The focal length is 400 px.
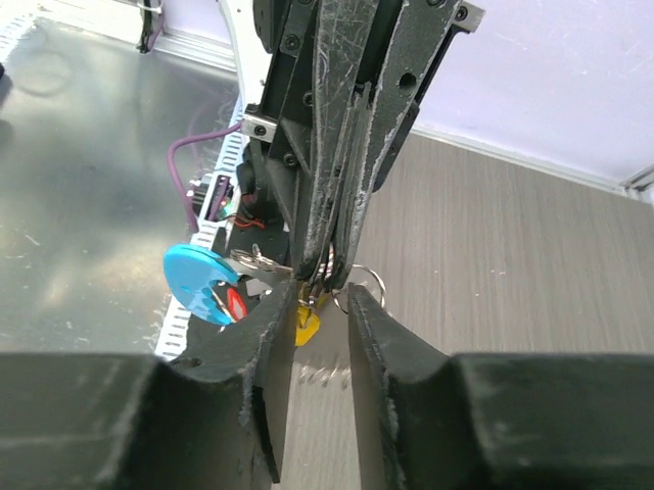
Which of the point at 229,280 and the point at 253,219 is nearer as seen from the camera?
the point at 229,280

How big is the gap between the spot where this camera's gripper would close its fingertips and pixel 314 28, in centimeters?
10.4

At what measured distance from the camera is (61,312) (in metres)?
0.46

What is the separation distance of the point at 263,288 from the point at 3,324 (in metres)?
0.43

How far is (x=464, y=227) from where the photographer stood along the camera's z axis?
2.162 feet

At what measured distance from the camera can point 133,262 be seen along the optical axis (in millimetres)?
502

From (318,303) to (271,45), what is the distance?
0.21 meters

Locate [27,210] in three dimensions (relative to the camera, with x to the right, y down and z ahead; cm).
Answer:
(-37.9, -4.2, 49.7)

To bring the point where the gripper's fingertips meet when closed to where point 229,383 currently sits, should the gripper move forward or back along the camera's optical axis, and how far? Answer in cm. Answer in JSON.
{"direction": "back", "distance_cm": 9.6}

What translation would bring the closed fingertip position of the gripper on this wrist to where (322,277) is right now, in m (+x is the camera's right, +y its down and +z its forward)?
(0.001, -0.007, -0.008)

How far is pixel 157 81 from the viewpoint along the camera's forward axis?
0.64 metres

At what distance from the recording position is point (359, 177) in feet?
0.47

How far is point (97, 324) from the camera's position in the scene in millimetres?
461

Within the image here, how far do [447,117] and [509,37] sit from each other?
186 mm

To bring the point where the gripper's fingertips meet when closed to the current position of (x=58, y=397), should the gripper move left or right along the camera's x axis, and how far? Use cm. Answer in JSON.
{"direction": "left", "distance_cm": 1.9}

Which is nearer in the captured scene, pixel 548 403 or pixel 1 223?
pixel 548 403

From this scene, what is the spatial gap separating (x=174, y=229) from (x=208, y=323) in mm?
140

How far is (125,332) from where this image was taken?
465 millimetres

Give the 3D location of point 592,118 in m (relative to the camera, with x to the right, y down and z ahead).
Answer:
(0.488, -0.233, 0.733)

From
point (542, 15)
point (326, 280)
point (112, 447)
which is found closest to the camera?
point (112, 447)

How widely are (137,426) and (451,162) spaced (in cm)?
74.0

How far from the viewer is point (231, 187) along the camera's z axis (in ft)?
1.92

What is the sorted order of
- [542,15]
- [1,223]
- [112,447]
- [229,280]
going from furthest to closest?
[542,15] > [1,223] > [229,280] > [112,447]

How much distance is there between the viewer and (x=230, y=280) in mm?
178

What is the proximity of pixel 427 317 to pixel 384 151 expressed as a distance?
458 millimetres

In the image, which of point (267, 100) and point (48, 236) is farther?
point (48, 236)

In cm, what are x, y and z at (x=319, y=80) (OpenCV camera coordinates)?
(-0.3, -6.0, 14.5)
